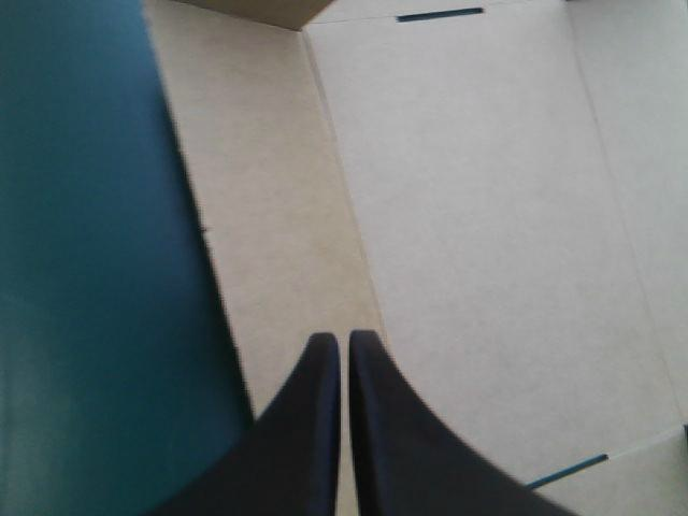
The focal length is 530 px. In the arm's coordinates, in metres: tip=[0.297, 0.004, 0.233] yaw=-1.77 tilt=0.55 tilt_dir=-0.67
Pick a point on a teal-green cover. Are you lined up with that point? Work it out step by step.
Teal-green cover: at (123, 395)
Going straight down, the gripper lands at: (271, 336)
Gap right in the image ≈ -0.064 m
Gap up in the image ≈ -0.026 m
Image right, in the arm's axes = (cos(yaw), sin(yaw)) = (cos(-1.77), sin(-1.77)) = (-0.198, -0.980)
Image up, in the arm's axes = (-sin(yaw), cos(yaw)) = (0.980, -0.198)
Move = gap right × image right + gap up × image up = -0.064 × (-0.198, -0.980) + (-0.026) × (0.980, -0.198) = (-0.013, 0.068) m
Goal = tip + move = (0.297, 0.004) + (-0.013, 0.068) = (0.284, 0.072) m
Length of the move = √((-0.013)² + 0.068²) = 0.069 m
Lined up (within 0.02 m)? 0.069 ≥ 0.02, so no
